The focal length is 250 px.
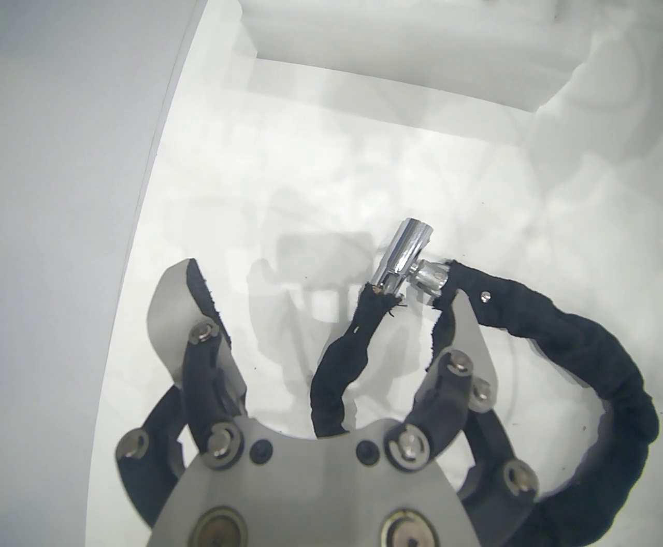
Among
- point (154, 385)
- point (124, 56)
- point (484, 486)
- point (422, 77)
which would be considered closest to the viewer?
point (484, 486)

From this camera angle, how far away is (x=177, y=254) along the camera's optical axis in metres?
0.203

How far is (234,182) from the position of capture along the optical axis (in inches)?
7.55

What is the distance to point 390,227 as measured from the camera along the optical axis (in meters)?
0.170

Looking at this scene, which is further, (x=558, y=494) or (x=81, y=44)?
(x=81, y=44)

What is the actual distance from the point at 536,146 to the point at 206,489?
234 millimetres

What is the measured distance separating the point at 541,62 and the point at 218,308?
0.256 metres

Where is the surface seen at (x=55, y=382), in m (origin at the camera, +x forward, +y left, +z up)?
(1.174, 1.356, -0.541)

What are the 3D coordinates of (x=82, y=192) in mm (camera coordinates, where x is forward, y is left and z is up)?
(1078, 1085, 395)

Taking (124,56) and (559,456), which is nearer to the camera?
(559,456)

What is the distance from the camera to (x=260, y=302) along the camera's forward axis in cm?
19.0

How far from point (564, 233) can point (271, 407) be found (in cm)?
23.6

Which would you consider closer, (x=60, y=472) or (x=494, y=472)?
(x=494, y=472)

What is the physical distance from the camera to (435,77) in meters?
0.154

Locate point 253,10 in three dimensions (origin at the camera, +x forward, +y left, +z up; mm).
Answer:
(143, 40, 168)

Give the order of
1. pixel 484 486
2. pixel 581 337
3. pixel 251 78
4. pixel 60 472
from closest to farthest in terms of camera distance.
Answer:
pixel 484 486 → pixel 581 337 → pixel 251 78 → pixel 60 472

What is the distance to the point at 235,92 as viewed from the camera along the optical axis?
0.621 feet

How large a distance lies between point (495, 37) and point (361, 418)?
24.4 cm

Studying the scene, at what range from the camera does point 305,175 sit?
0.181 metres

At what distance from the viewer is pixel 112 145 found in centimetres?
103.2

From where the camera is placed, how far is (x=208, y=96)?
194mm

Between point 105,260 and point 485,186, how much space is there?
1.381 m

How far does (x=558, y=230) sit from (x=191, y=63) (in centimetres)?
30.3
